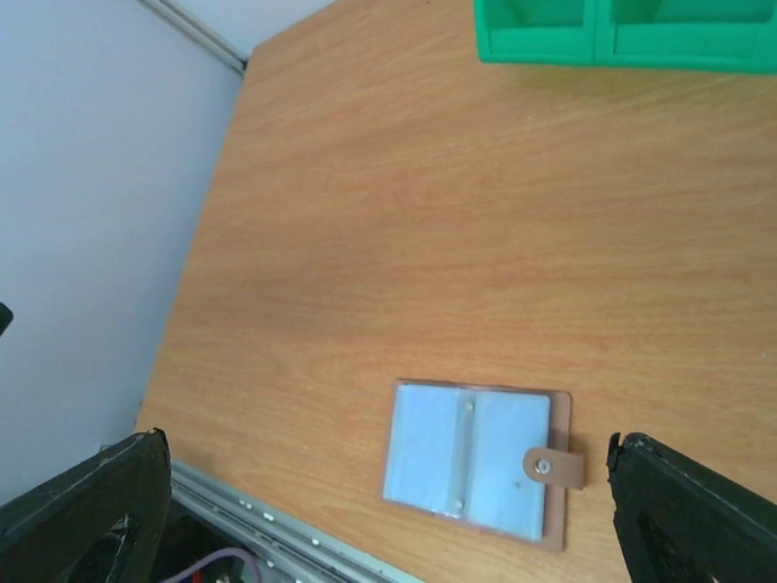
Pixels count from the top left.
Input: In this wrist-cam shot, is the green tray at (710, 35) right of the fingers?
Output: Yes
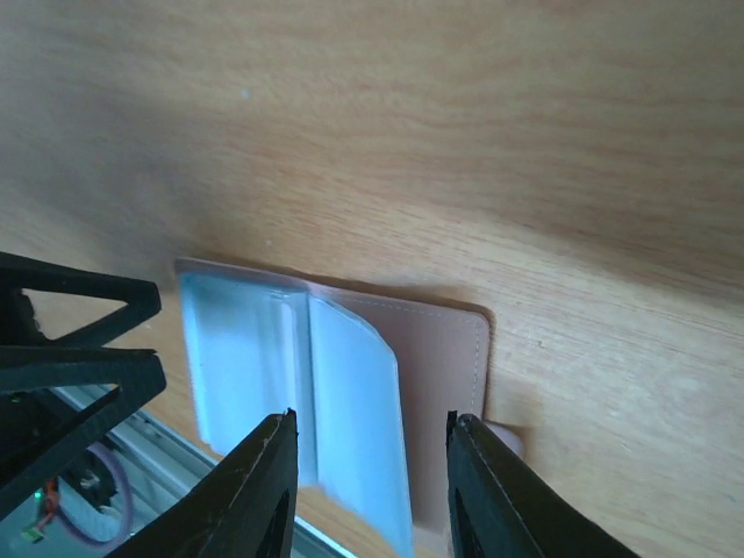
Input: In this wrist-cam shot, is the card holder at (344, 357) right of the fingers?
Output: No
